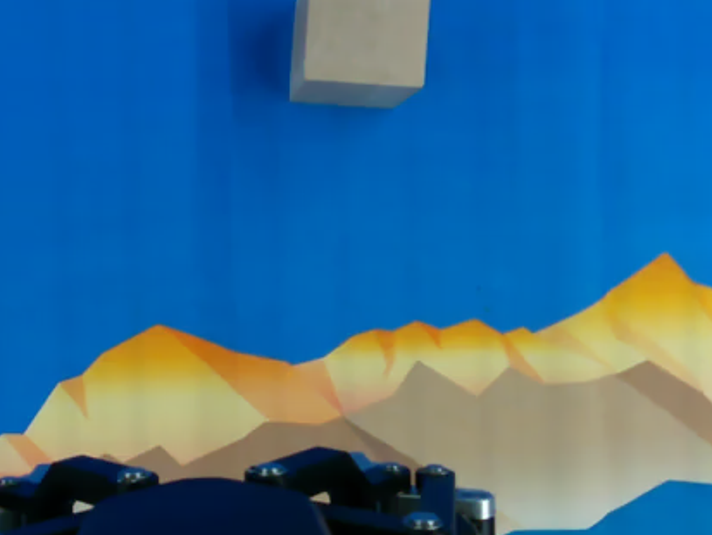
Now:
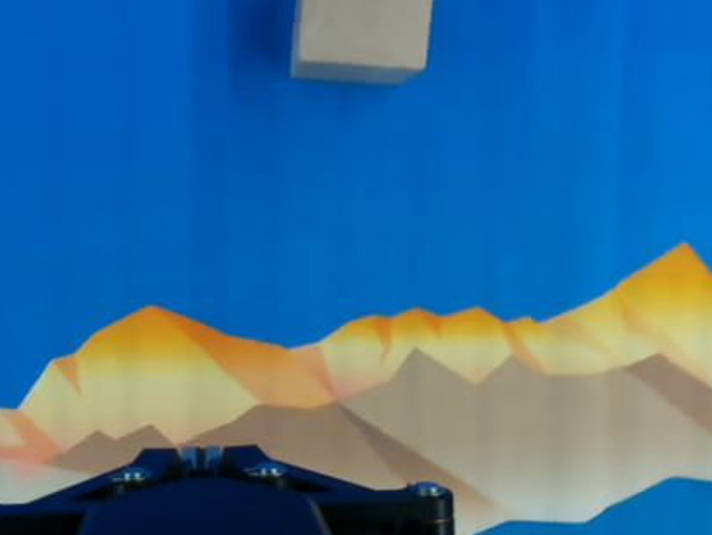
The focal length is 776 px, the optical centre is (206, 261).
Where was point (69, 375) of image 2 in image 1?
[77, 397]
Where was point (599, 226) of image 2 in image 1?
[585, 239]
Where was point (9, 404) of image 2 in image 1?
[15, 429]
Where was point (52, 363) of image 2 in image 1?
[59, 385]
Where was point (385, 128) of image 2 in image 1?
[381, 149]
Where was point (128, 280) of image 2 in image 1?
[135, 300]
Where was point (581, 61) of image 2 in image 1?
[562, 84]
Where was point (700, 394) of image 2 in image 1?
[689, 398]
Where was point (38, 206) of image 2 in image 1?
[45, 229]
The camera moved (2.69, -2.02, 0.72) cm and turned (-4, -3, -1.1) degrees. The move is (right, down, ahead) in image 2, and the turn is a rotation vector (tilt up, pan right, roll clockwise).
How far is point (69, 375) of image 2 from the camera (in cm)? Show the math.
Match in image 1: (77, 397)
Lens distortion: small
Corrected for the turn = (77, 397) rotated by (4, 3, 1.1) degrees = (117, 339)
Shift in x = 117 − 69 = 48 px
Pixels from centre = 117 − 206 = -89 px
Depth = (focal length × move right − pixels from centre × move ahead) / shift = (776 × 2.69 − (-89) × 0.72) / 48 = (2087.44 − (-64.08)) / 48 = 2151.52 / 48 = 44.8 cm
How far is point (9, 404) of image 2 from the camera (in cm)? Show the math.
Match in image 1: (15, 429)
Lens distortion: small
Corrected for the turn = (15, 429) rotated by (4, 3, 1.1) degrees = (57, 368)
Shift in x = 57 − 9 = 48 px
Pixels from centre = 57 − 206 = -149 px
Depth = (focal length × move right − pixels from centre × move ahead) / shift = (776 × 2.69 − (-149) × 0.72) / 48 = (2087.44 − (-107.28)) / 48 = 2194.72 / 48 = 45.7 cm
